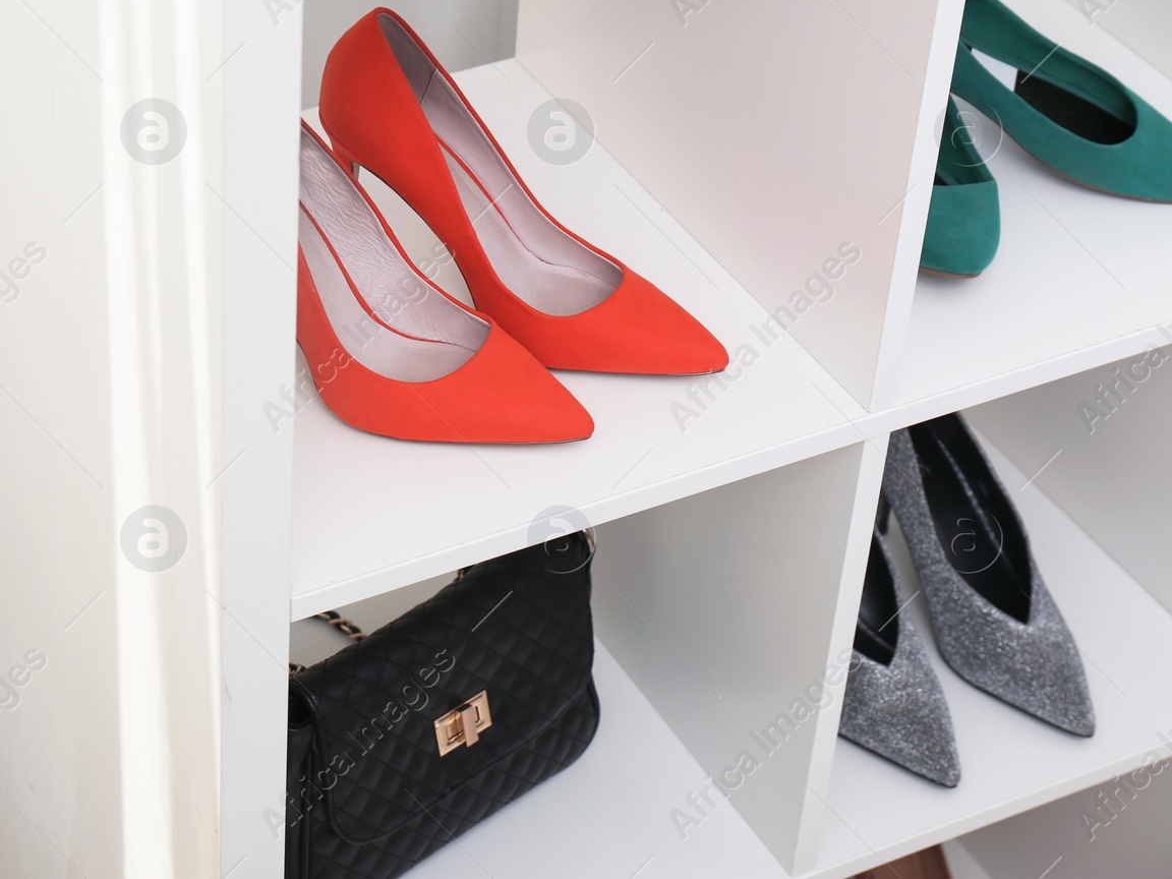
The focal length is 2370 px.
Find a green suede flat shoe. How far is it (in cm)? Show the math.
Location: (960, 206)
Edges: (949, 98), (960, 276)
Apparent span = √((960 - 949)² + (276 - 98)²) = 178 px
Physical span ≈ 8.4 cm
Depth = focal length · physical span / apparent span = 2370 · 8.4 / 178 = 111.8 cm
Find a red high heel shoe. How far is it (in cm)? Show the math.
Location: (495, 214)
Edges: (333, 51), (704, 373)
Apparent span = √((704 - 333)² + (373 - 51)²) = 491 px
Physical span ≈ 23.0 cm
Depth = focal length · physical span / apparent span = 2370 · 23.0 / 491 = 111.0 cm
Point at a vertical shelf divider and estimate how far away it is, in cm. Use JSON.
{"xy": [932, 113], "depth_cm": 97.8}
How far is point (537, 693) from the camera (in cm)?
119.5
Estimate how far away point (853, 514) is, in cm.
107.4
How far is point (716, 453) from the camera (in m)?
1.02
